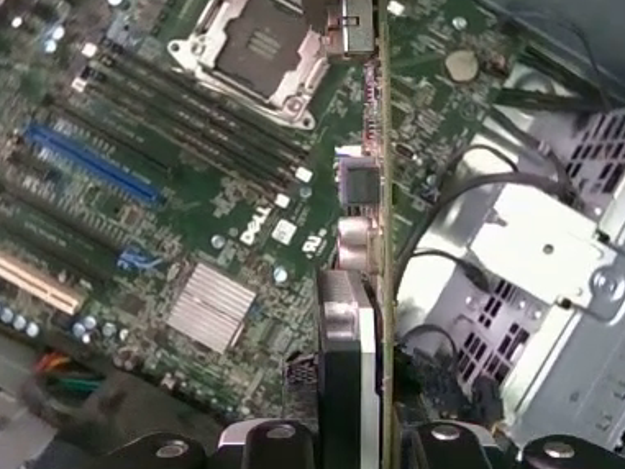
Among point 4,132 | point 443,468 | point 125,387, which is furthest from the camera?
point 4,132

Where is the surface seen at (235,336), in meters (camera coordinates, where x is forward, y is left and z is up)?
(0.409, 0.048, -0.063)

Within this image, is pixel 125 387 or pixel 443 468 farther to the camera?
pixel 125 387

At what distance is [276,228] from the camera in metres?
0.409

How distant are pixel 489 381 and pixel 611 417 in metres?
0.070

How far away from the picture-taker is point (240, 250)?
0.410 metres

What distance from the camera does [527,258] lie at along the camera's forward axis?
33.2 centimetres

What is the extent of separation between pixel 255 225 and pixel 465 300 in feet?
0.482

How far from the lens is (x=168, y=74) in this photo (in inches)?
15.54

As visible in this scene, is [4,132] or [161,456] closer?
[161,456]

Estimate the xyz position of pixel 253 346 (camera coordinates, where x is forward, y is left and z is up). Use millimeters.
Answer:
(417, 37, -71)

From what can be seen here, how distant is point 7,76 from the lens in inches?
15.63

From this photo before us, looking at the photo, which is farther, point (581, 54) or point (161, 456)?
point (581, 54)

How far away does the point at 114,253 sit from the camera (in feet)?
1.334

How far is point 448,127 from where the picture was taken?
0.405 meters

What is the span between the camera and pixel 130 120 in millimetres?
399

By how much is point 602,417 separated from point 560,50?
220mm

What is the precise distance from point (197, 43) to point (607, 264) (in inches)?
10.53

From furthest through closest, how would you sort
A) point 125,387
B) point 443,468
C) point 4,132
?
point 4,132, point 125,387, point 443,468

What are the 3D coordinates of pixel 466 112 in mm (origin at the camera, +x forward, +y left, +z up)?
(404, -98, 78)

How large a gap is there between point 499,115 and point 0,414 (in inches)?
13.26

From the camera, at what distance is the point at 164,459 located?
9.8 centimetres

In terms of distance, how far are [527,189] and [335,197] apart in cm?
12.3
